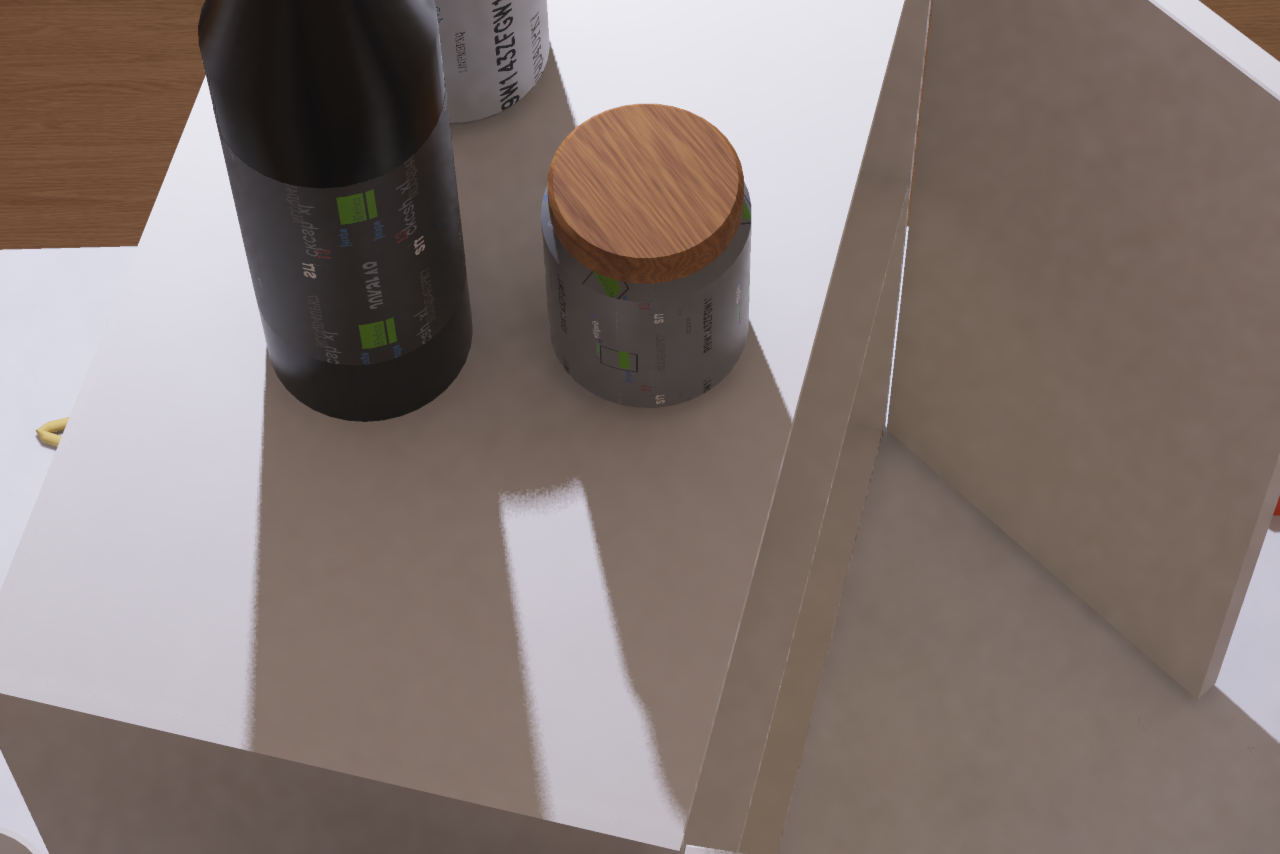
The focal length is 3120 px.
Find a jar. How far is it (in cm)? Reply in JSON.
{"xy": [647, 255], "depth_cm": 105.1}
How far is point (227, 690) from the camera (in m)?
1.08
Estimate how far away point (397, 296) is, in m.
1.07
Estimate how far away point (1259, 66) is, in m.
1.21
